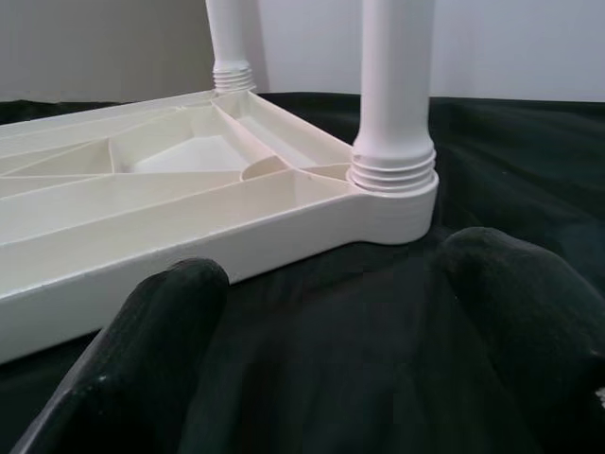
**Pixel (x=77, y=282) is how far from the camera?
1) 15.1 centimetres
2) 33.0 centimetres**
1)

**Pixel (x=507, y=330) is how far from the camera?
1) 0.8 centimetres
2) 7.2 centimetres
3) 3.4 centimetres
4) 1.6 centimetres**
2)

**Pixel (x=154, y=350) is how far from the camera?
1) 6.5 centimetres
2) 13.6 centimetres
3) 1.5 centimetres
4) 3.1 centimetres**
1)

**Pixel (x=202, y=245) is how far from the camera?
1) 9.0 centimetres
2) 4.7 centimetres
3) 2.5 centimetres
4) 17.1 centimetres**
4)

**Pixel (x=333, y=184) is how far from the camera?
1) 21.7 centimetres
2) 33.1 centimetres
3) 50.6 centimetres
4) 14.2 centimetres**
1)

**Pixel (x=369, y=273) is how far from the camera?
1) 62.4 centimetres
2) 111.3 centimetres
3) 35.0 centimetres
4) 19.6 centimetres**
4)

**what is distance of pixel (x=290, y=336) to the camera
1) 8.9 centimetres
2) 15.6 centimetres
3) 5.1 centimetres**
2)

**What is the true 3D distance from pixel (x=154, y=350) to pixel (x=369, y=273)?
1) 14.4 centimetres
2) 29.0 centimetres**
1)

